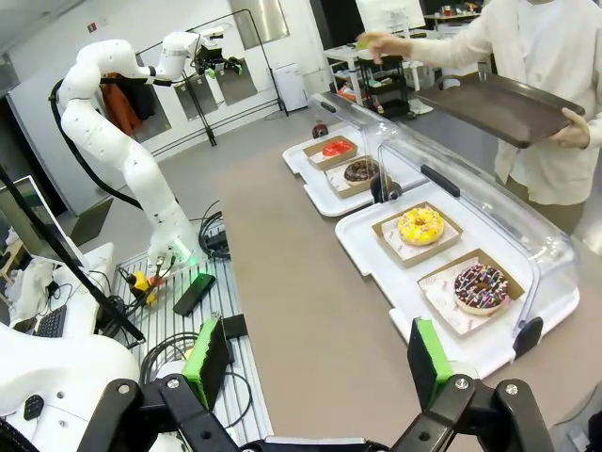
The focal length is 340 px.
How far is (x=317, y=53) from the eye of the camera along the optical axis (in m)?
4.001

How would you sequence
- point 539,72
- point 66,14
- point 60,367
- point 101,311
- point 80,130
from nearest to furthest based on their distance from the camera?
point 60,367
point 539,72
point 80,130
point 101,311
point 66,14

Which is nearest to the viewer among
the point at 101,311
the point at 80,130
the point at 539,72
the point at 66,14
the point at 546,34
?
the point at 546,34

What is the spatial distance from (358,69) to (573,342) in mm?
3121

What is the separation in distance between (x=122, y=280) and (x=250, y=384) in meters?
0.753

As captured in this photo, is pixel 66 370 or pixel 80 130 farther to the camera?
pixel 80 130

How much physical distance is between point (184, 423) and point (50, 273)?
143.4 cm

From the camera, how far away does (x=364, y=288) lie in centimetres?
62.4

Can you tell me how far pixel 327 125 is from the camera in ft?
3.949

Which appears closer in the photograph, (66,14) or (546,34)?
(546,34)

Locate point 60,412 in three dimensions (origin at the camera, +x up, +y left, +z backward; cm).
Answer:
(-19.4, 26.3, -26.6)

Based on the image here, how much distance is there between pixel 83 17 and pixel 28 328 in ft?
12.828

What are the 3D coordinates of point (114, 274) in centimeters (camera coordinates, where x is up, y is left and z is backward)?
(-15.9, 73.9, -119.4)

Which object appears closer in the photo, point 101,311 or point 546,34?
point 546,34

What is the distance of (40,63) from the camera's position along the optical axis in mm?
2960

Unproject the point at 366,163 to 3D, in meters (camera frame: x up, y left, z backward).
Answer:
(0.195, -0.177, -0.915)

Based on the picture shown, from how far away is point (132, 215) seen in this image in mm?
3409

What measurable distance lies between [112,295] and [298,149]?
2.742 ft

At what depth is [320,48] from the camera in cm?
397.7

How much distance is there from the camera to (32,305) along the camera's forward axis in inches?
39.84

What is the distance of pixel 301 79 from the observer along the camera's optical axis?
4.055 m

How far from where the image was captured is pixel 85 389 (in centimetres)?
30.5

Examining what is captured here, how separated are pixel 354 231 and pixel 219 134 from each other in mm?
4030
